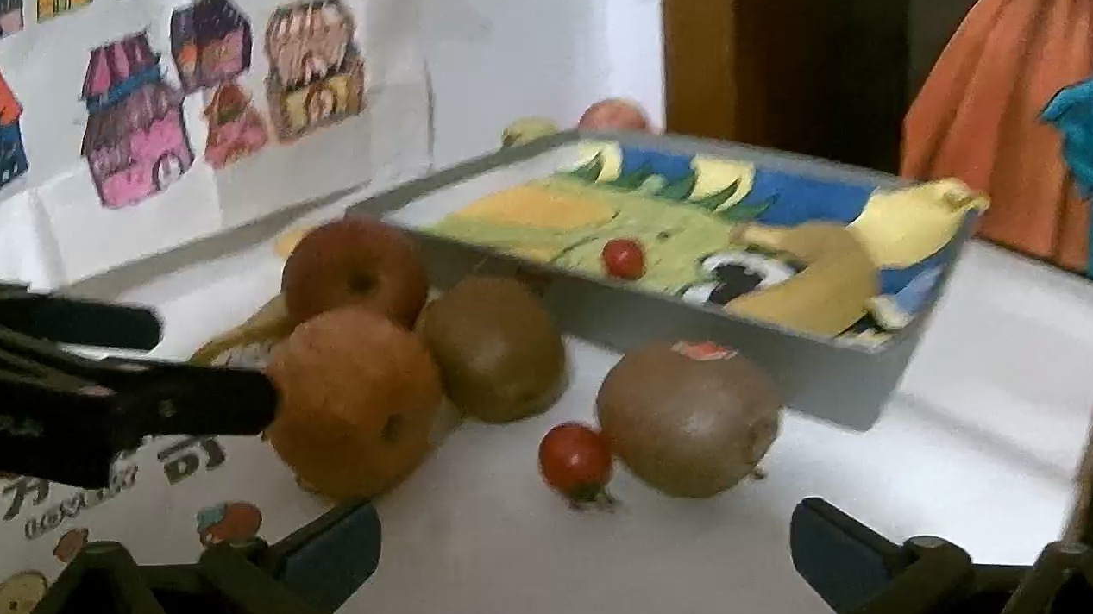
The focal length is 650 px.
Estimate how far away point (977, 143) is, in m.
0.590
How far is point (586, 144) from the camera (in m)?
0.565
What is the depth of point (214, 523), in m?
0.210
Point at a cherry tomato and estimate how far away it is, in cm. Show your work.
Location: (574, 454)
Opposite edges: (575, 422), (575, 507)
Size in the image = 507 - 422 = 85 px
Physical size ≈ 2.9 cm
Distance = focal length · physical size / size in the image = 650 · 2.9 / 85 = 22.2 cm
